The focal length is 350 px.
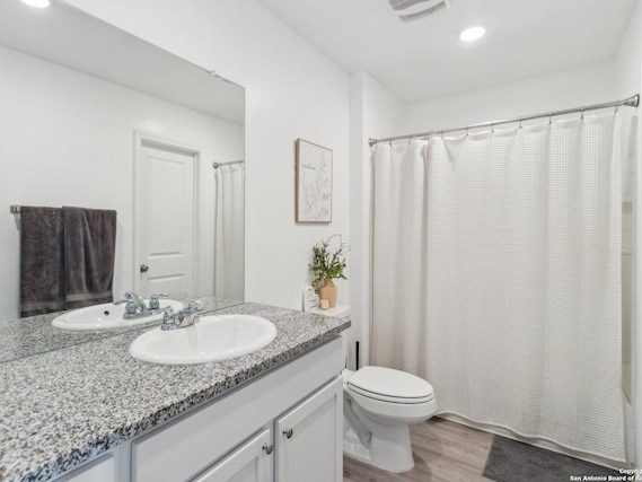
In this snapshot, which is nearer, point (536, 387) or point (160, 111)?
point (160, 111)

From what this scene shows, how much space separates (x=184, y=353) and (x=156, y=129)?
855 mm

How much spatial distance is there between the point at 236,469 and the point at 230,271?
2.99ft

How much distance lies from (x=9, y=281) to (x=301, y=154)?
4.91ft

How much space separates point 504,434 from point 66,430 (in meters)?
2.37

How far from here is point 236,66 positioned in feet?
5.47

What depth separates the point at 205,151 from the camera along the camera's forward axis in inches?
60.6

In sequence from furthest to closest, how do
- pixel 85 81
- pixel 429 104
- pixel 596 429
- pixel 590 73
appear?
1. pixel 429 104
2. pixel 590 73
3. pixel 596 429
4. pixel 85 81

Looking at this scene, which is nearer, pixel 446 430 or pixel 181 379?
pixel 181 379

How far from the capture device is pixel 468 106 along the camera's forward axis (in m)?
2.95

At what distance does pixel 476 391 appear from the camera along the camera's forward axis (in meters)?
2.25

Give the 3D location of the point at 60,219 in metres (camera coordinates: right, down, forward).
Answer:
(-0.82, -0.07, 1.07)

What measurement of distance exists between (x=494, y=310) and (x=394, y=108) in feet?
5.99

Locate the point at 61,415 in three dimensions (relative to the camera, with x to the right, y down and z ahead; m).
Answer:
(-0.50, 0.33, 0.65)

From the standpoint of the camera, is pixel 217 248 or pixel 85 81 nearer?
pixel 85 81

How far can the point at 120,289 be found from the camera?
1.24m

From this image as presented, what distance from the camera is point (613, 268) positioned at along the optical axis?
1.87 meters

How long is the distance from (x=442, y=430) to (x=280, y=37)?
2.53 meters

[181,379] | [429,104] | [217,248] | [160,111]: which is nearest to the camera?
[181,379]

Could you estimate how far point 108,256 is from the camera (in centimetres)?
121

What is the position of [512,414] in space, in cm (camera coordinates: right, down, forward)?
(114, 104, 215)

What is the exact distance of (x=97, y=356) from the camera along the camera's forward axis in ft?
3.20

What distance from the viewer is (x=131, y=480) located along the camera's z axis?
69 cm
